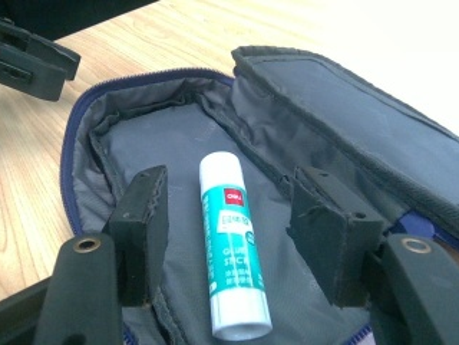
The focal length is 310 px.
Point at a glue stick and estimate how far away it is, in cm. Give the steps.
Pixel: (231, 243)
Endpoints: (206, 247), (256, 243)
Apparent size = sqrt((256 - 206)^2 + (247 - 243)^2) = 50 px
True size: about 2.4 cm
Distance = focal length * true size / apparent size = 310 * 2.4 / 50 = 14.9 cm
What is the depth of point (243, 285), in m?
0.133
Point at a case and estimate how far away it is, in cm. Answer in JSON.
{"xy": [116, 154], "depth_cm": 21.9}
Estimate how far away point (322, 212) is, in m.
0.080
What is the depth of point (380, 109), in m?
0.215
